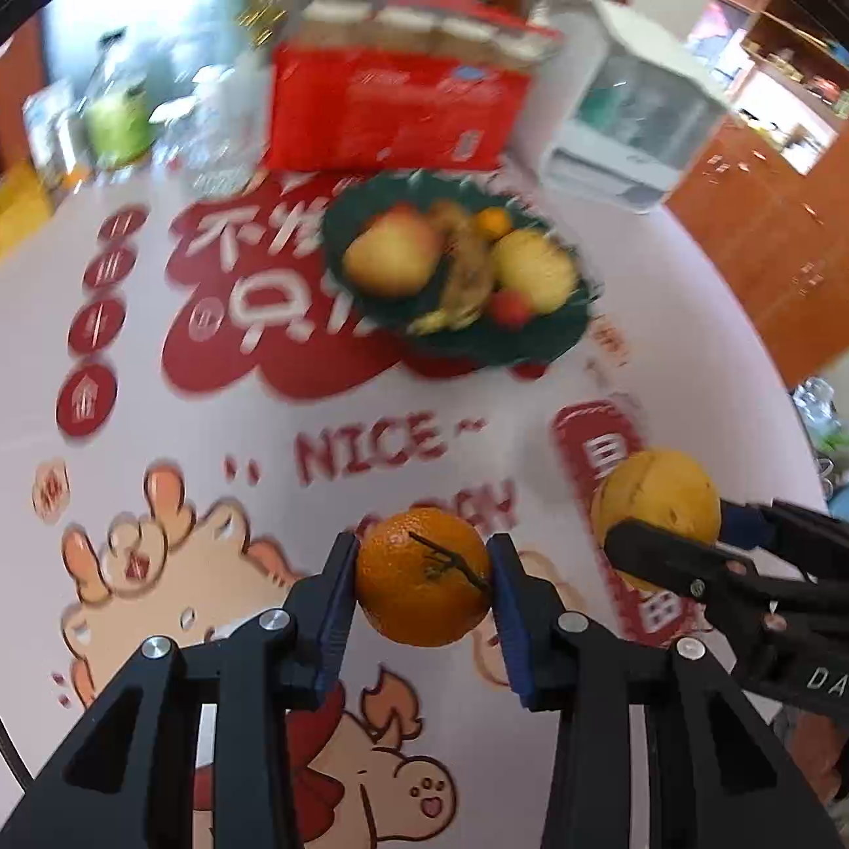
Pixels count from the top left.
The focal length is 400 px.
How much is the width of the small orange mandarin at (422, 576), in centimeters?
3.5cm

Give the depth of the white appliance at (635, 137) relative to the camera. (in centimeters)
35.0cm

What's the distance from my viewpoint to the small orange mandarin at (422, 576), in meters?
0.096m

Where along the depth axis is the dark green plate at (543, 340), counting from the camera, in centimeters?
29.3cm

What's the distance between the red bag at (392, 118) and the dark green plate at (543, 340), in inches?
10.7in

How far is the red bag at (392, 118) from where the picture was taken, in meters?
0.302m

